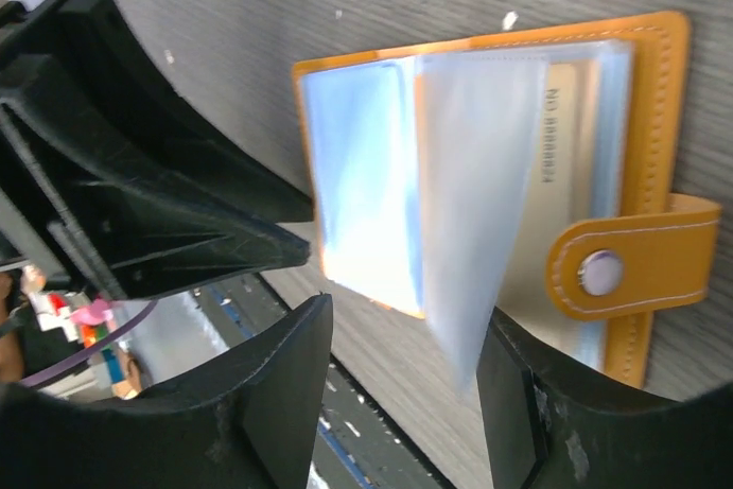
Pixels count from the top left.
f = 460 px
Input: How close are the fingertips to the pale card at x=559, y=138, distance-wise?
A: 0.071 metres
B: 0.150 metres
C: 0.033 metres
D: 0.317 metres
Output: A
Input: Relative to the hand, does the snap strap at x=633, y=271 fall on the left or right?
A: right
B: left
Output: A
